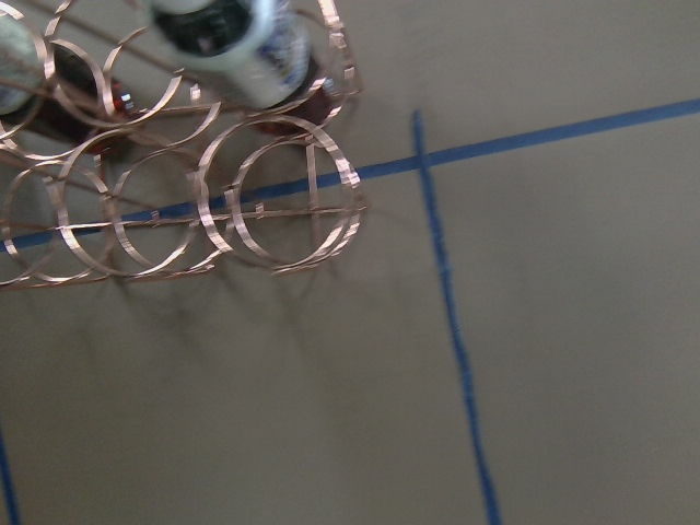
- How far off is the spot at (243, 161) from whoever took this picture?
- It's about 0.400 m away.
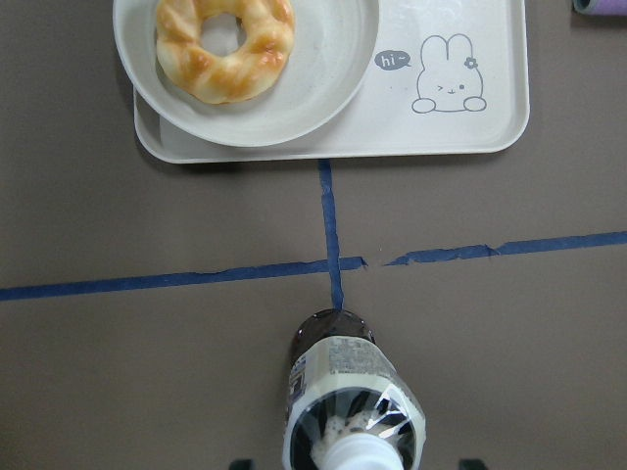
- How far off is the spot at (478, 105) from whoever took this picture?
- It's about 0.368 m away.
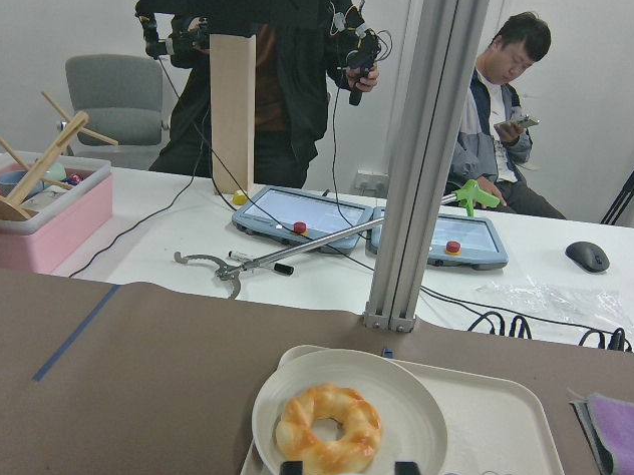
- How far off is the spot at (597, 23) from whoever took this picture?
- It's about 2.162 m away.
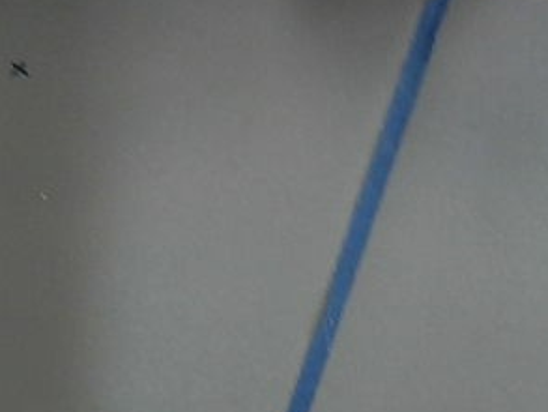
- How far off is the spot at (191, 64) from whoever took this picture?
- It's about 0.378 m away.
